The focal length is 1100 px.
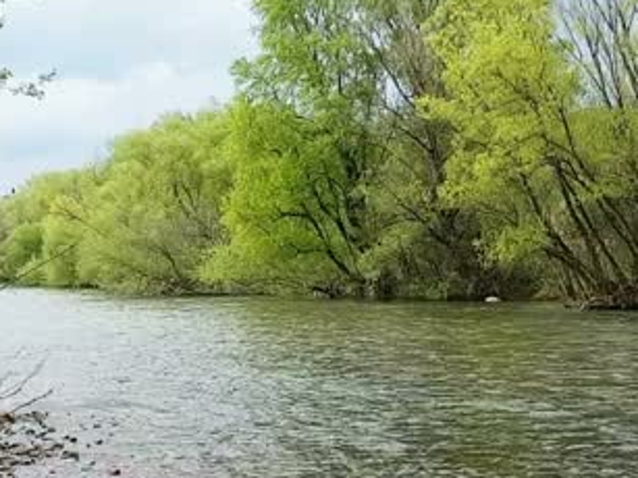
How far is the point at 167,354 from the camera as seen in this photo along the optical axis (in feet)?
95.9

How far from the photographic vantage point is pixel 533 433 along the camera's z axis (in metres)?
15.8

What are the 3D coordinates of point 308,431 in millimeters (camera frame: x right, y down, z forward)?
(-157, 2893, 16478)

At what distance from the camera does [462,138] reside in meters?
45.6

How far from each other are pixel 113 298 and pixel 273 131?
16132 mm

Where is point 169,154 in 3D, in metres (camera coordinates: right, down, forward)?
(-10.15, -5.70, 74.47)

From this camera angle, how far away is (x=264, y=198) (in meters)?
57.9

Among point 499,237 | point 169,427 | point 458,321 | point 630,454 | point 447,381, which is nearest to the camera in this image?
point 630,454

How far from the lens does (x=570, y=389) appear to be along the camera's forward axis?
794 inches

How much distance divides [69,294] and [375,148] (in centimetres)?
2918

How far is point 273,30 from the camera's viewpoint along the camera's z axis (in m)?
58.0

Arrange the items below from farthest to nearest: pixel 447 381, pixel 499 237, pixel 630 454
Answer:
pixel 499 237 > pixel 447 381 > pixel 630 454

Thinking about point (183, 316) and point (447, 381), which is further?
point (183, 316)

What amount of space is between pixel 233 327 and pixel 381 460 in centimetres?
2467

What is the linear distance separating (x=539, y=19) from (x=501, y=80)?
306 cm

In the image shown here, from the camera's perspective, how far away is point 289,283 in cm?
6090

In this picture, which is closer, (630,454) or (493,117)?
(630,454)

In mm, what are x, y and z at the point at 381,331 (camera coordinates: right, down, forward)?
(1978, 2937, 34818)

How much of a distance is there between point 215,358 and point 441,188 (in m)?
21.1

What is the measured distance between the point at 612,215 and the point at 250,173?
21428 mm

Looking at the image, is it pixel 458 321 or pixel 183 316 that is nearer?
pixel 458 321

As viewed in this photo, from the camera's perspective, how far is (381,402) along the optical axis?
63.5ft

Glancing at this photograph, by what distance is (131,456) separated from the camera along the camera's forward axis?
15.0m
